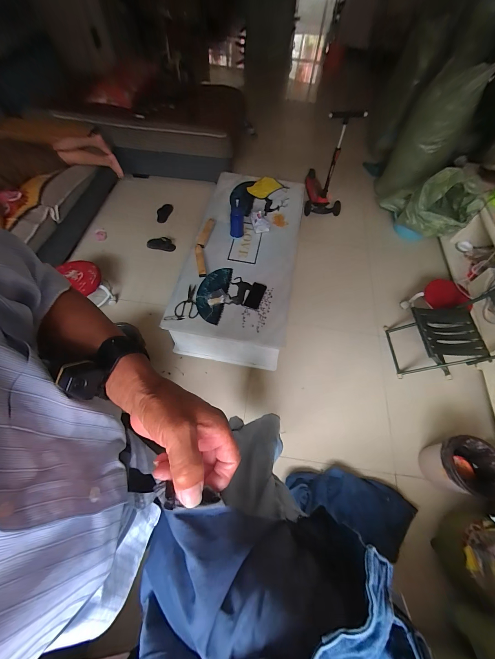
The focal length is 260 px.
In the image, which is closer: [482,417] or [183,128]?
[482,417]

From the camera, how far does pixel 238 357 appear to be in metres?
1.426

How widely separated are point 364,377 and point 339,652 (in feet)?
5.360

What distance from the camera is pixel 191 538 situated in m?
0.226

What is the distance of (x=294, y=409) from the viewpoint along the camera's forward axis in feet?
4.820

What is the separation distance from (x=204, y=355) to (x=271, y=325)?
17.83 inches

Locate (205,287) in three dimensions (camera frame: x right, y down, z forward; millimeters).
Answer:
(-221, -219, 1342)

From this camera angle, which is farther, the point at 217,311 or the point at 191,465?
the point at 217,311

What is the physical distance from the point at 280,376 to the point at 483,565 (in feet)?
3.541

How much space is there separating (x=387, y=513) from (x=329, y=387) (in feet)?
2.100

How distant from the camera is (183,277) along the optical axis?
1.353 metres

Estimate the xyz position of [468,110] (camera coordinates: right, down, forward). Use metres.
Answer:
(1.472, -1.464, 1.707)

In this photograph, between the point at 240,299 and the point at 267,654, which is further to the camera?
the point at 240,299

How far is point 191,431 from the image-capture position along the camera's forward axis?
0.231 meters

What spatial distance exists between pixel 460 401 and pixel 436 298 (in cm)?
67.9

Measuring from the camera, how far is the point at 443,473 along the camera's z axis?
1.285m

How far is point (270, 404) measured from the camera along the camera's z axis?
1.458m

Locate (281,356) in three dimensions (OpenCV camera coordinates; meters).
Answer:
(0.205, 0.168, 1.563)

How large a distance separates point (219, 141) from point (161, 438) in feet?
8.058

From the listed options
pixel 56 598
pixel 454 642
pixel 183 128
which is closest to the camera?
pixel 56 598

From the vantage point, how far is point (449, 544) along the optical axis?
3.851 feet

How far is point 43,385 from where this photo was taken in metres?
0.241

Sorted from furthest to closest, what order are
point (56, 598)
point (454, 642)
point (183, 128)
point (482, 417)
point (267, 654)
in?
point (183, 128) > point (482, 417) > point (454, 642) > point (56, 598) > point (267, 654)
